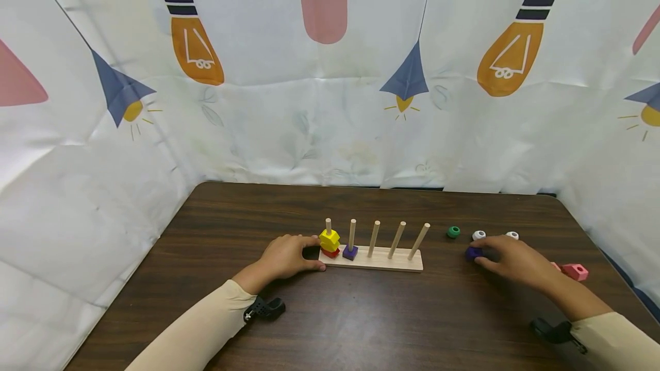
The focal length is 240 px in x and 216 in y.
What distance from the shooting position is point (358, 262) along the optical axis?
19.87 inches

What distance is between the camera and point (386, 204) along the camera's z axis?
24.81 inches

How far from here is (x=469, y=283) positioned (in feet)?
1.595

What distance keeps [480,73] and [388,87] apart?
164 millimetres

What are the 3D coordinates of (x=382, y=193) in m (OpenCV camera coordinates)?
(0.120, 0.023, 0.674)

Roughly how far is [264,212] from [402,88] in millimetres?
444

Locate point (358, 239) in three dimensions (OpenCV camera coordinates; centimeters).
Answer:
(4.4, 13.8, 54.8)

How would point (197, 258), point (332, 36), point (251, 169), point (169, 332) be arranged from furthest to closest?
point (251, 169) > point (197, 258) > point (332, 36) > point (169, 332)

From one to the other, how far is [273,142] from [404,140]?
0.318 metres

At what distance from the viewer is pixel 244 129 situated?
0.541 m

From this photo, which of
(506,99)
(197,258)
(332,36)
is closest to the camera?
(332,36)

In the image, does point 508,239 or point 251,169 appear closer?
point 508,239

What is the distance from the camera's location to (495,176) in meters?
0.616

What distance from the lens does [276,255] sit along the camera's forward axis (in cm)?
44.0

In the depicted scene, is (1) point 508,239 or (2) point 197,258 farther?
(2) point 197,258

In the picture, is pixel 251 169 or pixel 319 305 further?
pixel 251 169

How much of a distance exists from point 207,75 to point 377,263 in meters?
0.535

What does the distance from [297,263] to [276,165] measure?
0.306 metres

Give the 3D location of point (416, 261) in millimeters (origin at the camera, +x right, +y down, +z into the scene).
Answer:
(160, 176, 502)

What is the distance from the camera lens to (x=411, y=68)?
0.410m

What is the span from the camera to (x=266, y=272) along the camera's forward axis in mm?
412

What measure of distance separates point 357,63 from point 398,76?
8.4 centimetres

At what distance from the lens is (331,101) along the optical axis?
0.510 meters
